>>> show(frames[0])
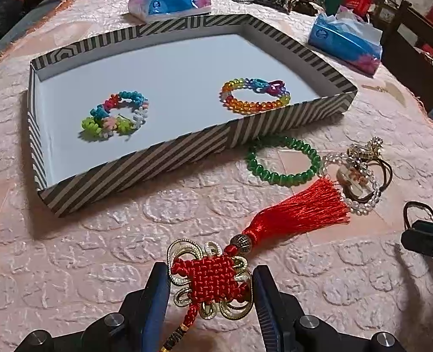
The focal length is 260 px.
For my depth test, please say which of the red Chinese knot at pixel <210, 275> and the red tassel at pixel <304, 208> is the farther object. red tassel
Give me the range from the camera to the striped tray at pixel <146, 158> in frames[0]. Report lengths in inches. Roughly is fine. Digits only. 7
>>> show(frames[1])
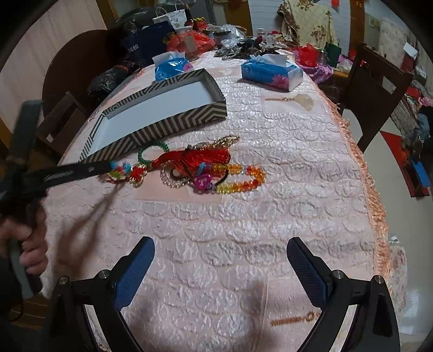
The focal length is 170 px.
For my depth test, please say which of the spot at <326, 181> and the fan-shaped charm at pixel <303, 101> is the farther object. fan-shaped charm at pixel <303, 101>
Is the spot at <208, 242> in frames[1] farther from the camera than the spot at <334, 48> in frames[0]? no
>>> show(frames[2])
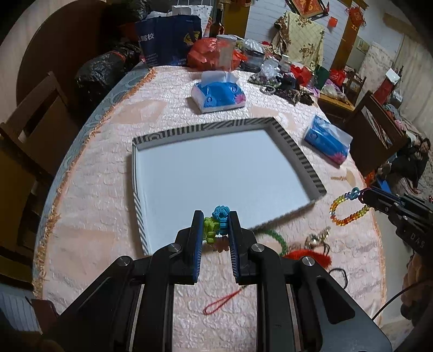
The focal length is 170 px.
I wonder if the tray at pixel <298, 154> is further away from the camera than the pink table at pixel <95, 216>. yes
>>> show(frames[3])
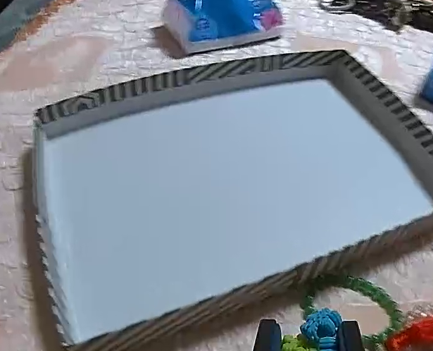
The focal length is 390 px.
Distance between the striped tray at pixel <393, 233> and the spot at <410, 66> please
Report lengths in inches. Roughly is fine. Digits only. 13
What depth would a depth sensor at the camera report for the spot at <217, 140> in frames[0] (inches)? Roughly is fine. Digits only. 8
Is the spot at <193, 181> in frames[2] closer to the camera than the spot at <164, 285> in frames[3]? no
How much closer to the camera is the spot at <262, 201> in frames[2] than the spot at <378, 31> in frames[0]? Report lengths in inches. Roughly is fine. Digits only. 2
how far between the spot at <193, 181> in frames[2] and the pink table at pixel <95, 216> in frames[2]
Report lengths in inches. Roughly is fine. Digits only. 8
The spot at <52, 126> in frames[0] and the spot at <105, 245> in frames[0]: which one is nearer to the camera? spot at <105, 245> in frames[0]
